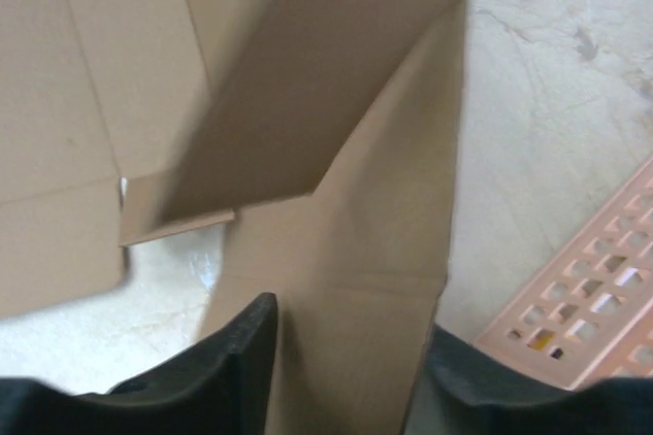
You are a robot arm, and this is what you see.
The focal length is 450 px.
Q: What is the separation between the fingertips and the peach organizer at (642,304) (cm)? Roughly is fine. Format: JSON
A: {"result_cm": 17}
